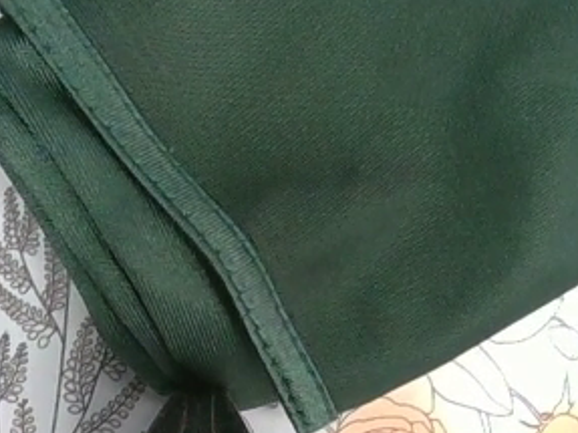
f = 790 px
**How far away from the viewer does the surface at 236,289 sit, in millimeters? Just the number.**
128

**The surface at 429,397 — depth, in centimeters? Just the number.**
16.0

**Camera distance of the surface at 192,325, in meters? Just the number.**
0.129

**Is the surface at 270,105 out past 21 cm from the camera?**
no

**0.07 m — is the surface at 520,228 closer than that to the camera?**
no

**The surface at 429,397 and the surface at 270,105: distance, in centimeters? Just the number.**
6.9

